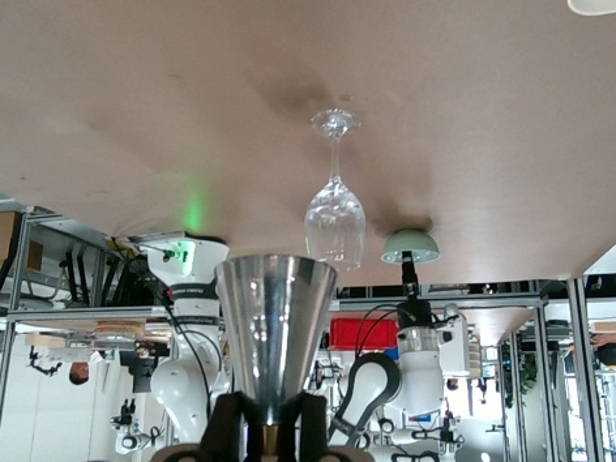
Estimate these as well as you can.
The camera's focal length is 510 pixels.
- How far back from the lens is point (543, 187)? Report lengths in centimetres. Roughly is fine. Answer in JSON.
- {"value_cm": 90}
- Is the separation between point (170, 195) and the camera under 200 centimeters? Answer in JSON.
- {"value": true}
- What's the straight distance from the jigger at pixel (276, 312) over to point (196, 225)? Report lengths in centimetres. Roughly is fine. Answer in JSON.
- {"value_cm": 102}
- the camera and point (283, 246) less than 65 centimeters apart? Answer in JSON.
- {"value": false}
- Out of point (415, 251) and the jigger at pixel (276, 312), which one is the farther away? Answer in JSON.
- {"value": "point (415, 251)"}
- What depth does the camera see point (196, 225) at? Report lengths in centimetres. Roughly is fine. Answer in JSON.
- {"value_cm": 114}
